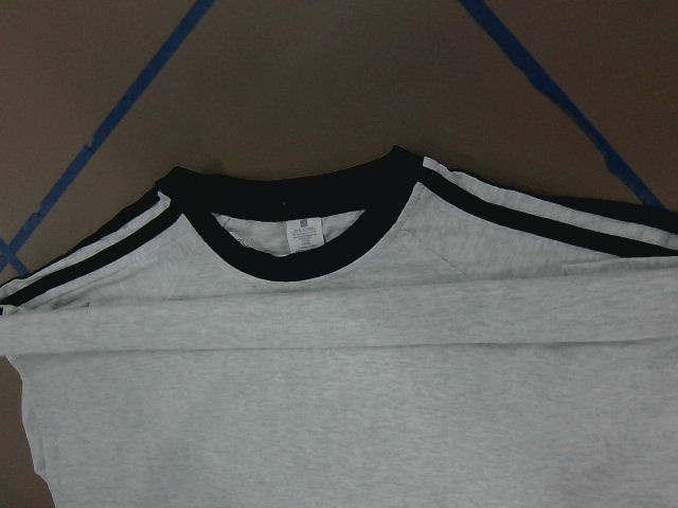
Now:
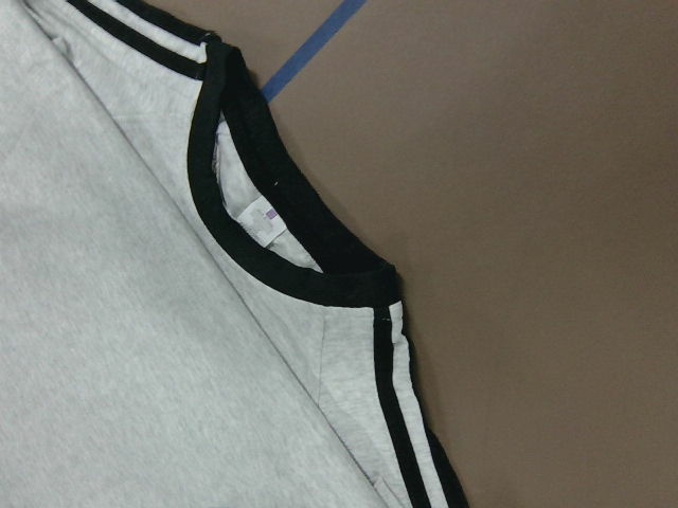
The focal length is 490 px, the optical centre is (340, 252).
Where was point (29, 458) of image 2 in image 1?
out of view
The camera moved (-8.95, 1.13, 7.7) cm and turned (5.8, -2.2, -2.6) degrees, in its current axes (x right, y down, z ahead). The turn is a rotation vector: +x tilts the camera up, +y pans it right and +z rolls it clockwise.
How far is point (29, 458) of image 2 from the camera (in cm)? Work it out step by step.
In image 1: out of view, so can't triangulate
Estimated depth ≈ 37.6 cm
